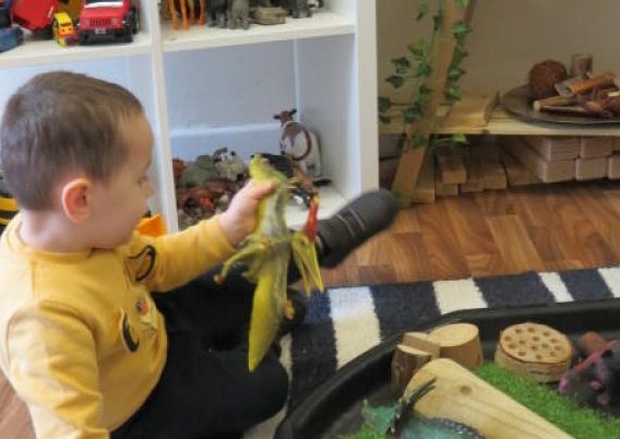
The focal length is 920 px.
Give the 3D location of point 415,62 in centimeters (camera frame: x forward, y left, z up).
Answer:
(169, -19, 29)

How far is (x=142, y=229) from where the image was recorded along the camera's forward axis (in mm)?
1127

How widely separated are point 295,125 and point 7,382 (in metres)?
0.67

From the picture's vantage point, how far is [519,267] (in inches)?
53.6

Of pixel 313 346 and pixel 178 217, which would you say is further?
pixel 178 217

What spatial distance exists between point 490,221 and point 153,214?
1.82ft

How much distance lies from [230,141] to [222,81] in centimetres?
12

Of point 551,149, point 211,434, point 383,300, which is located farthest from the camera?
point 551,149

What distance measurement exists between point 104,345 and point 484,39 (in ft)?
3.71

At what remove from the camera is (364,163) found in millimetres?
1419

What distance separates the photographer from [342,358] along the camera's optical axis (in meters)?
1.15

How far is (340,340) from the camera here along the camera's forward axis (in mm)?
1185

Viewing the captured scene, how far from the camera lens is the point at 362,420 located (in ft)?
3.22

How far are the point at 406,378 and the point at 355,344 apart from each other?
19 cm

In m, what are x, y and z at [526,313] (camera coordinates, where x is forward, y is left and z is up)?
(1.08, -0.26, -0.11)

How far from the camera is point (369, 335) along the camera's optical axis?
119 centimetres

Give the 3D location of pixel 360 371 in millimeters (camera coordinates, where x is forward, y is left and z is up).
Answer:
(1002, -56, -167)

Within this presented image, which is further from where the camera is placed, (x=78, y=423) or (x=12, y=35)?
(x=12, y=35)

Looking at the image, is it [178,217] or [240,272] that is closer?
[240,272]

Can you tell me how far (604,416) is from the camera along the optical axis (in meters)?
0.96

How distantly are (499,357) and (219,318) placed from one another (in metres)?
0.34

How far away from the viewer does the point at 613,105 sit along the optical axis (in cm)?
155

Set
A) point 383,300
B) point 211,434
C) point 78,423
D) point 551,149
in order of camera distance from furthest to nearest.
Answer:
1. point 551,149
2. point 383,300
3. point 211,434
4. point 78,423
